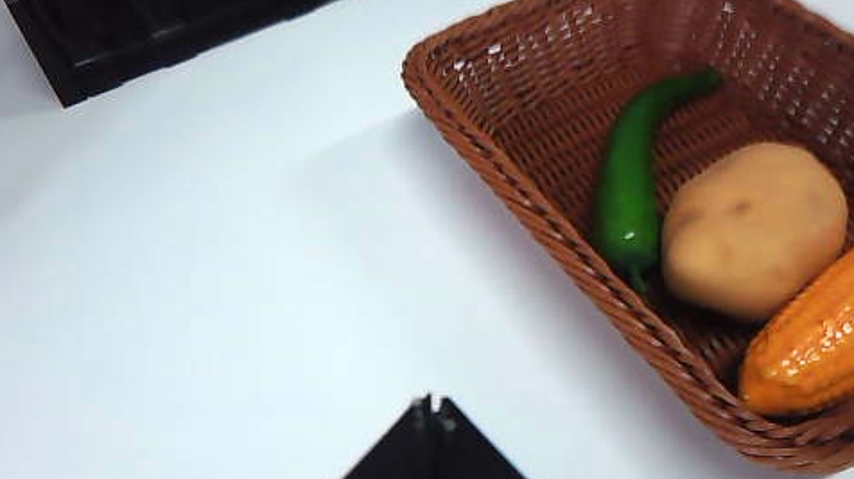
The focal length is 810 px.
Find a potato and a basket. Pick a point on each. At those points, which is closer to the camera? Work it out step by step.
Potato: at (756, 225), depth ~ 33.2 cm
Basket: at (524, 85), depth ~ 45.9 cm
Compare the depths: 33.2 < 45.9
Closer to the camera: potato
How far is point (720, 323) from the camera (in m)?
0.362
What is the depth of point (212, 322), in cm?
40.8
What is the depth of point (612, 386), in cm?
35.7
